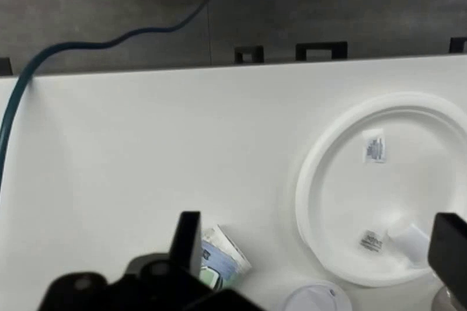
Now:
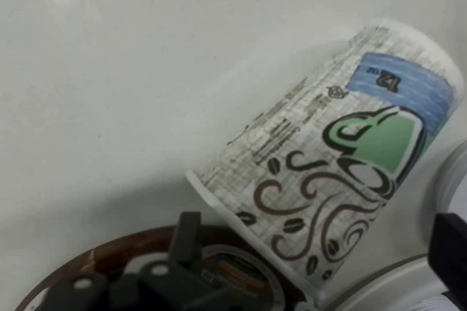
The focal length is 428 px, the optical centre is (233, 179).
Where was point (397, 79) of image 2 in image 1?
[209, 254]
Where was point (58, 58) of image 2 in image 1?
[82, 224]
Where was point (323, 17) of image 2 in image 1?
[202, 216]
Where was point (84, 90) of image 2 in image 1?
[91, 237]
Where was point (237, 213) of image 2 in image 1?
hidden
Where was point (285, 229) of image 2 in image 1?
out of view
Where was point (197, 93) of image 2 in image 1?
[140, 242]
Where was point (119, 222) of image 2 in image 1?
hidden
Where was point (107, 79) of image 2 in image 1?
[101, 233]
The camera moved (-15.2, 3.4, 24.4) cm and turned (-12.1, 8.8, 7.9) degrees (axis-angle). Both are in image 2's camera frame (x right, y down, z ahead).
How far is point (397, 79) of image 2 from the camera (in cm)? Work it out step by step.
In image 1: (209, 254)
Lens distortion: small
With the camera's turn undone = (209, 254) rotated by (12.1, -8.8, -7.9) degrees = (147, 171)
Parallax in x = 147 − 397 = -250 px
Pixels from centre = 147 − 233 = -86 px
Depth = (focal length × move right − pixels from centre × move ahead) / parallax = (428 × (-15.2) − (-86) × 24.4) / (-250) = (-6505.6 − (-2098.4)) / (-250) = -4407.2 / (-250) = 17.6 cm
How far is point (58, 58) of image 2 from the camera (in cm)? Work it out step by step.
In image 1: (82, 224)
Lens distortion: small
With the camera's turn undone = (82, 224) rotated by (12.1, -8.8, -7.9) degrees = (6, 160)
Parallax in y = 160 − 58 = 102 px
Pixels from centre = 160 − 179 = -19 px
Depth = (focal length × move down − pixels from centre × move ahead) / parallax = (428 × 3.4 − (-19) × 24.4) / 102 = (1455.2 − (-463.6)) / 102 = 1918.8 / 102 = 18.8 cm
